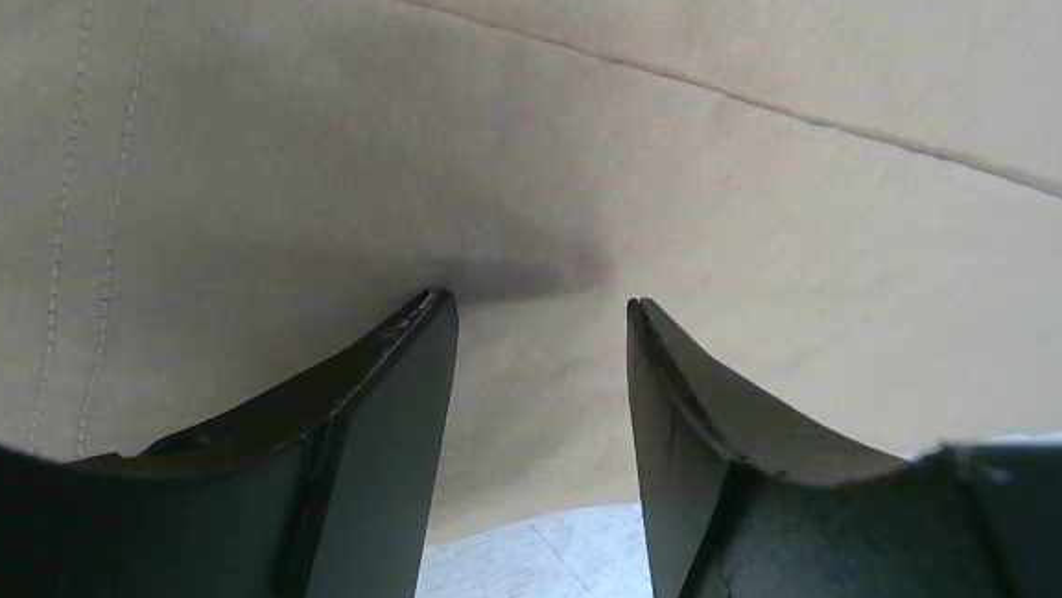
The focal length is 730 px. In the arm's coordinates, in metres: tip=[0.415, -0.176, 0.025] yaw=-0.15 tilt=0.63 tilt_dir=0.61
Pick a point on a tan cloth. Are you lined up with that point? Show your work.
Tan cloth: pixel (782, 58)
Spot straight below the gripper: (522, 295)
Gap right in the image ≈ 0.064 m
Gap up in the image ≈ 0.044 m
Image right, in the arm's axes = (cos(yaw), sin(yaw)) = (cos(-0.15), sin(-0.15)) = (0.989, -0.149)
Image up, in the arm's axes = (-sin(yaw), cos(yaw)) = (0.149, 0.989)
Move = gap right × image right + gap up × image up = 0.064 × (0.989, -0.149) + 0.044 × (0.149, 0.989) = (0.070, 0.034) m
Target = tip + move = (0.415, -0.176) + (0.070, 0.034) = (0.485, -0.142) m
Distance to move = √(0.070² + 0.034²) = 0.078 m
Lined up (within 0.02 m)? 0.078 ≥ 0.02, so no
